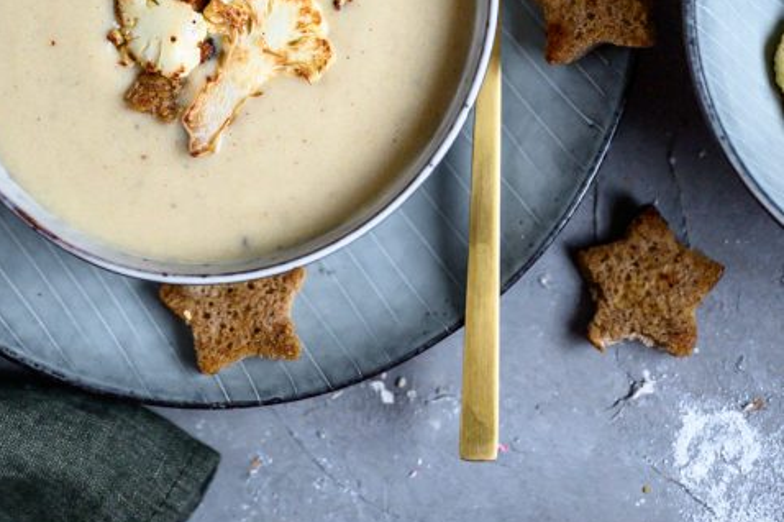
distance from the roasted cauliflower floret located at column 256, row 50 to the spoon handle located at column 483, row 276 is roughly 10 cm
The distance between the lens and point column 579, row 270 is 64 cm.
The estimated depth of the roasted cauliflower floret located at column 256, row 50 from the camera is 55 cm.
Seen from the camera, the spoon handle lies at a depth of 59 cm.
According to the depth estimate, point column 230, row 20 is 55 cm from the camera.
